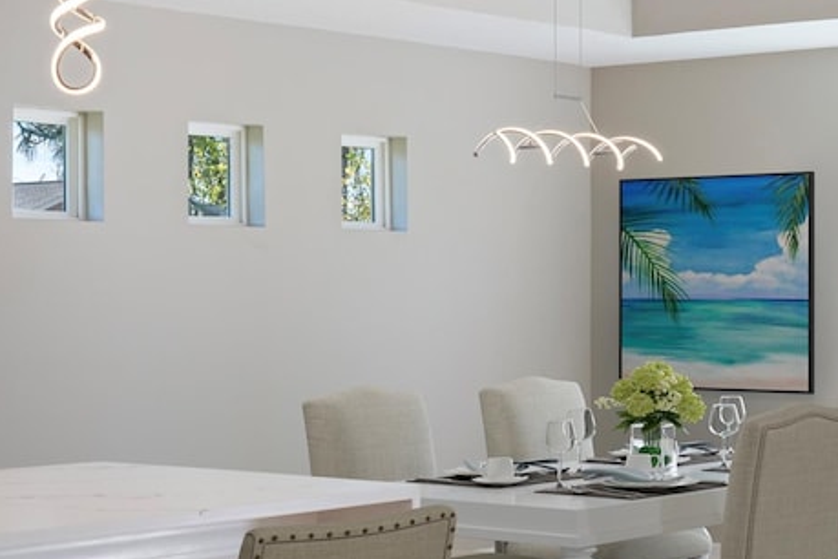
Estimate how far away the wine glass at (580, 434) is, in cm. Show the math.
Edge pixels: (576, 408), (576, 470)
Physical size ~ 19.7 cm
Size in pixels = 470 - 408 = 62 px
Focal length ~ 1780 px
Depth = focal length * physical size / size in pixels = 1780 * 19.7 / 62 = 565.6 cm
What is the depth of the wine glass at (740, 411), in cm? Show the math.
Edge pixels: (720, 395), (744, 421)
Physical size ~ 11.9 cm
Size in pixels = sqrt((744 - 720)**2 + (421 - 395)**2) = 35 px
Depth = focal length * physical size / size in pixels = 1780 * 11.9 / 35 = 605.2 cm
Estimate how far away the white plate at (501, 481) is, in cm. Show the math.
Edge pixels: (472, 482), (529, 480)
Physical size ~ 17.7 cm
Size in pixels = sqrt((529 - 472)**2 + (482 - 480)**2) = 57 px
Depth = focal length * physical size / size in pixels = 1780 * 17.7 / 57 = 552.7 cm
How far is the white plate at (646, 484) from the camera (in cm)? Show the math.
Edge pixels: (598, 485), (695, 485)
Physical size ~ 29.4 cm
Size in pixels = 695 - 598 = 97 px
Depth = focal length * physical size / size in pixels = 1780 * 29.4 / 97 = 539.5 cm
